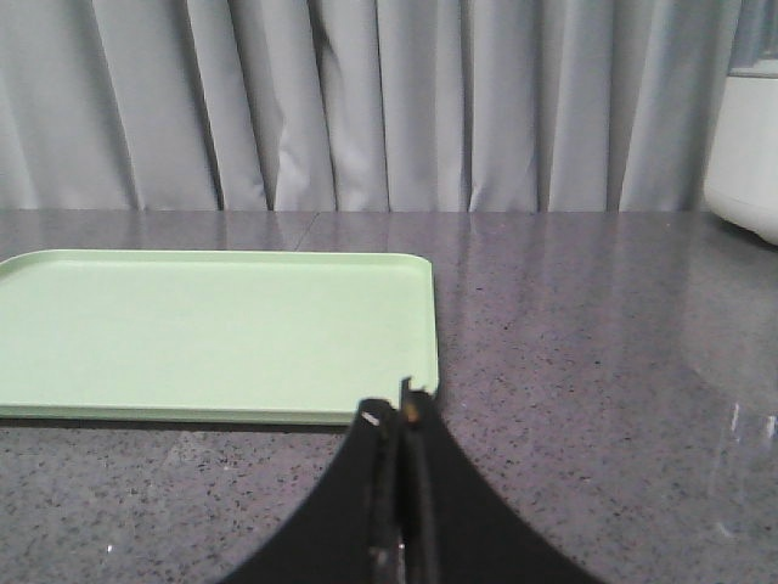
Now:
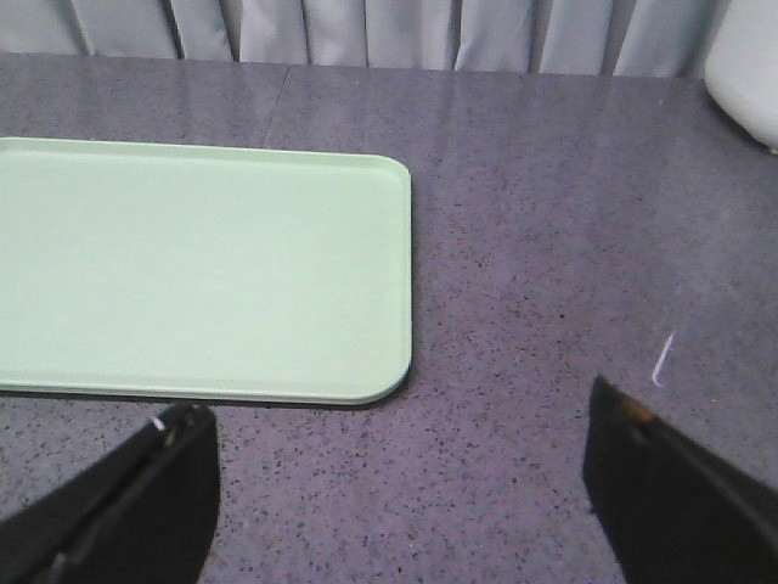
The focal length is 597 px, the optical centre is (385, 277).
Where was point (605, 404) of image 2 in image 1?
on the gripper
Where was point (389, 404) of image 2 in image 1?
hidden
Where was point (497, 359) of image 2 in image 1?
[532, 394]
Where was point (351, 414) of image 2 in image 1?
hidden
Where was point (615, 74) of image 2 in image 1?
[621, 210]
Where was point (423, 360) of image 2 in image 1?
[452, 395]
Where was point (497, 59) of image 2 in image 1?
[508, 201]
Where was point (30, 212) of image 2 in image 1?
[67, 298]
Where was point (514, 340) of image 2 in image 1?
[549, 380]
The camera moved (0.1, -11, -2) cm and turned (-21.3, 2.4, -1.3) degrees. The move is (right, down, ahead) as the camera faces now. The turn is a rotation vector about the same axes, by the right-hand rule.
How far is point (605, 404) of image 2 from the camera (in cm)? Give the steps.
Match in image 1: it moves with the camera, so can't triangulate
Estimated depth ≈ 10.5 cm
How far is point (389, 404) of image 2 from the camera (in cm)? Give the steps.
Match in image 1: hidden, so can't triangulate
Estimated depth ≈ 33.5 cm
